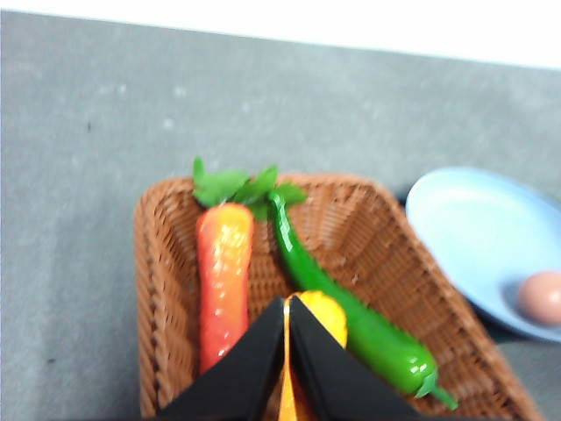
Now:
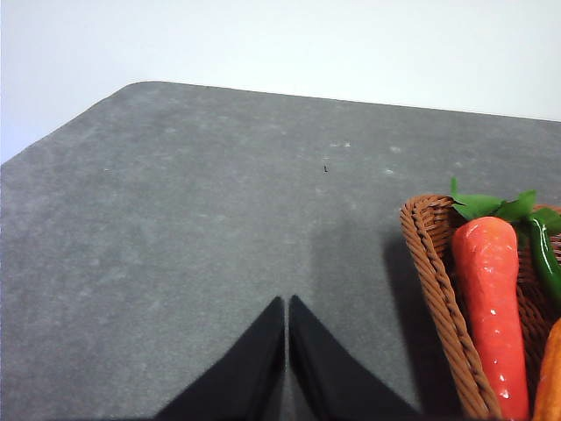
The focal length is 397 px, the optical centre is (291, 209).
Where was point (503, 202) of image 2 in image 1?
[246, 181]
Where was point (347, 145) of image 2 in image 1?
[122, 89]
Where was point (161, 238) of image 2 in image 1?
out of view
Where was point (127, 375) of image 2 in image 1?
out of view
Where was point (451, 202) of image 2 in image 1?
[194, 186]
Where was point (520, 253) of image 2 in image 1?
[265, 228]
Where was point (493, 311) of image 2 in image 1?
[218, 312]
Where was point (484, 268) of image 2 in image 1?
[213, 267]
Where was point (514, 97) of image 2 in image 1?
[308, 22]
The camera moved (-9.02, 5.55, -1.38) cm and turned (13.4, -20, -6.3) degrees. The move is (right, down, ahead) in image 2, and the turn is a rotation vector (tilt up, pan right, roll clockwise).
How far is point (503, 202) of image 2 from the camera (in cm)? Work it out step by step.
Same point in image 1: (246, 181)
Lens distortion: small
Corrected for the turn = (246, 181) rotated by (-13.4, 20, 6.3) degrees = (385, 279)
Shift in x = 385 - 503 = -118 px
Pixels from centre = 385 - 291 = 94 px
Depth = (focal length * move right - pixels from centre * move ahead) / shift = (397 * (-9.02) - 94 * (-1.38)) / (-118) = (-3580.94 - (-129.72)) / (-118) = -3451.22 / (-118) = 29.2 cm
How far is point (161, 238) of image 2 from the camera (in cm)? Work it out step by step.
Same point in image 1: out of view, so can't triangulate
Depth ~ 34.3 cm
